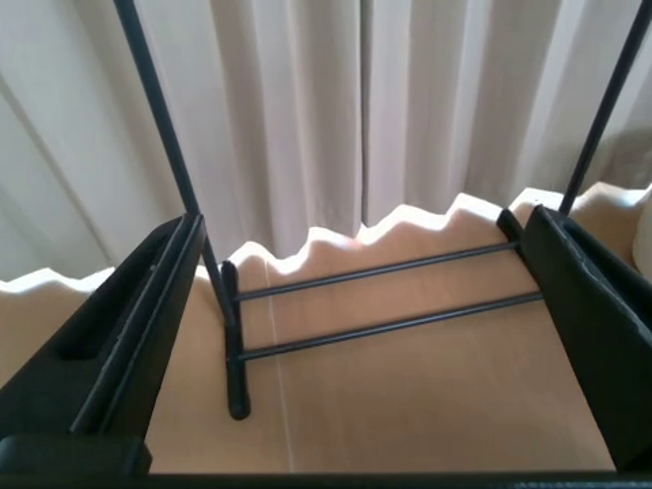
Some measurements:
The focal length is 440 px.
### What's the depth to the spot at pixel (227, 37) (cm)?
Approx. 79.6 centimeters.

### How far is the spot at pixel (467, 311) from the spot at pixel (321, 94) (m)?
Approx. 0.576 meters.

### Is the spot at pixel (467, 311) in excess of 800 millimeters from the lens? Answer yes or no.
Yes.

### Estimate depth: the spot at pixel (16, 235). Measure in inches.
Approx. 42.6 inches.

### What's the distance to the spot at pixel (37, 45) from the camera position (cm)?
Approx. 74.6 centimeters.

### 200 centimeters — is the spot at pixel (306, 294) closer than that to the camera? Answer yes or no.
Yes.

